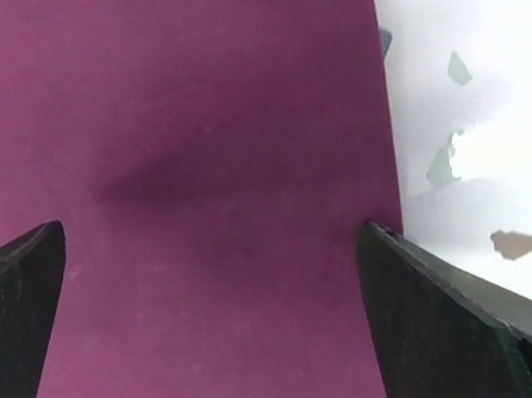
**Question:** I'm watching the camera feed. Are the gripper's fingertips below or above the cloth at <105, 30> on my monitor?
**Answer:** below

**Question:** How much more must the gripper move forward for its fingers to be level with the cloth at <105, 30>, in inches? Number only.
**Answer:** 1.5

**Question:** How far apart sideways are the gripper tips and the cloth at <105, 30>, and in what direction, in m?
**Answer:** left 0.027

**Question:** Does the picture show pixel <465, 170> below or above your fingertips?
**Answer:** above

